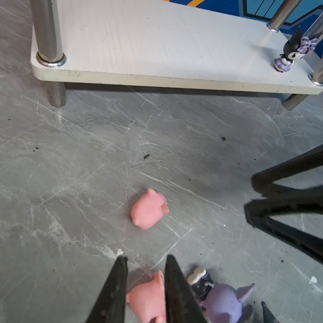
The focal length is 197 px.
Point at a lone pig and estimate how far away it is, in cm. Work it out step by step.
Pixel: (150, 209)
Edge pixels: (136, 225), (163, 195)
Size in the image = √((163 - 136)² + (225 - 195)²) = 40 px
True size ≈ 4.2 cm
Distance from the camera = focal length · true size / size in the image = 197 · 4.2 / 40 = 20.7 cm
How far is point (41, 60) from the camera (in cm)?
21.5
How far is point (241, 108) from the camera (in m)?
0.38
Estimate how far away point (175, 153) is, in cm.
28.7
